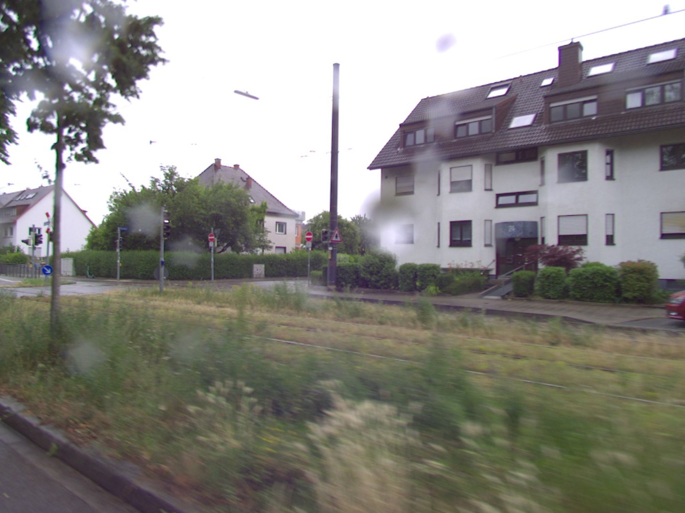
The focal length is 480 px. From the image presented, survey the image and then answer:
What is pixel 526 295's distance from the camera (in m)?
19.1

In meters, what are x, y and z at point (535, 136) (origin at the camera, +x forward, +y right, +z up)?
(22.84, 8.96, 5.43)

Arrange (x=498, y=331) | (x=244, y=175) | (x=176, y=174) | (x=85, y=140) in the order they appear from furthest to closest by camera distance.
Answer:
(x=244, y=175) → (x=176, y=174) → (x=498, y=331) → (x=85, y=140)

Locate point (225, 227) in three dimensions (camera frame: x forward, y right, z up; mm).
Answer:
(36913, -9173, 2186)

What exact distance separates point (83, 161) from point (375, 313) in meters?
8.08

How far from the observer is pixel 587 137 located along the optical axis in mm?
21337

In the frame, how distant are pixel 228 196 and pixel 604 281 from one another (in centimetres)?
2724

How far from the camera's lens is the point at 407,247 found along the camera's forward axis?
90.8 ft

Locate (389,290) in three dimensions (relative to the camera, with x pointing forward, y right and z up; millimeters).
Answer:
(22378, 2133, -1549)

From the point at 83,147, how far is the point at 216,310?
8994 millimetres

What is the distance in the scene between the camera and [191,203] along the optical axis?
3427cm

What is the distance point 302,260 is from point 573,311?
28059mm

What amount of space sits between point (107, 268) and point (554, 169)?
32585 millimetres

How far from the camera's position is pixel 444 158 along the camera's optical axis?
83.2 feet

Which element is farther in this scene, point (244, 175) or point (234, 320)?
point (244, 175)

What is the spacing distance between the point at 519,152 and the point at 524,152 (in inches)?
42.8

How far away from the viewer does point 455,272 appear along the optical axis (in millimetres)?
25896

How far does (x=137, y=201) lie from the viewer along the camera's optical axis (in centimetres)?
3264

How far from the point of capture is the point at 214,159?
5494cm

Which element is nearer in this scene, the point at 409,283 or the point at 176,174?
the point at 409,283

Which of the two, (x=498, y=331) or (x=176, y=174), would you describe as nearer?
(x=498, y=331)

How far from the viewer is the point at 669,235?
2044cm

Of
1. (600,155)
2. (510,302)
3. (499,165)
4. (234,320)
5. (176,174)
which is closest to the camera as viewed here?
(234,320)
